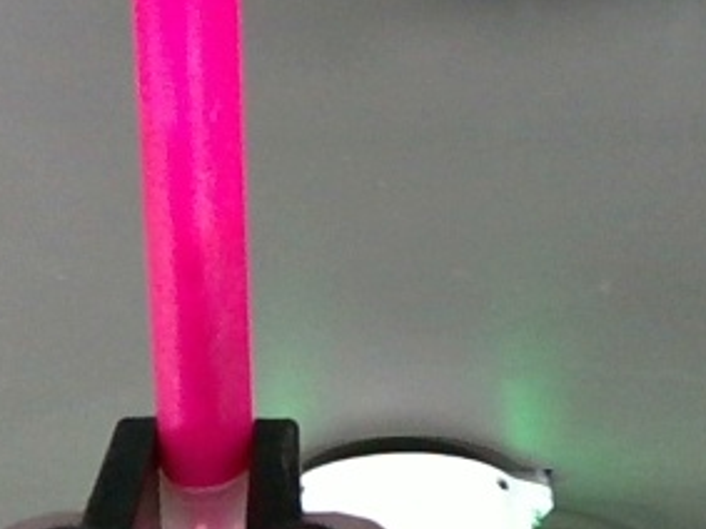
I'm trying to figure out how much farther back the point at column 308, row 482 is than the point at column 609, row 118. Any idea? I need it in cm. roughly 23.7 cm
Note to self: check how much farther the point at column 140, row 410 is from the camera than the point at column 228, row 173. I need it in cm. roughly 41.3 cm
Verify: the point at column 619, row 233 has smaller depth from the camera than the point at column 450, row 116. nope
Along the viewing direction, how far away is the point at column 405, row 490? I need it in cm. roughly 57.5 cm
